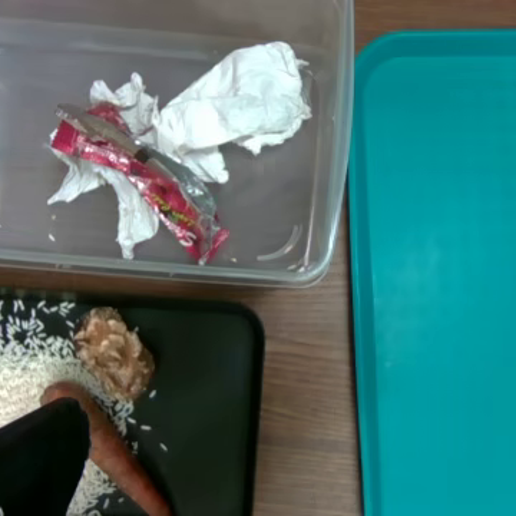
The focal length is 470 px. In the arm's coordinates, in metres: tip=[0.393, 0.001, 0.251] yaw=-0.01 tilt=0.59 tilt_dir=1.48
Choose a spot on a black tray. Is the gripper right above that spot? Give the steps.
Black tray: at (202, 336)
Going straight down, the gripper lands at: (292, 347)
Gap right in the image: about -0.066 m
Gap up in the image: about 0.008 m
Image right, in the arm's axes = (cos(yaw), sin(yaw)) = (cos(-0.01), sin(-0.01)) = (1.000, -0.010)
Image up, in the arm's axes = (-sin(yaw), cos(yaw)) = (0.010, 1.000)
Move = gap right * image right + gap up * image up = -0.066 * (1.000, -0.010) + 0.008 * (0.010, 1.000) = (-0.066, 0.009) m
Target = tip + move = (0.393, 0.001) + (-0.066, 0.009) = (0.327, 0.010) m
Distance to move = sqrt((-0.066)^2 + 0.009^2) = 0.067 m
Lined up (within 0.02 m)? 0.067 >= 0.02, so no
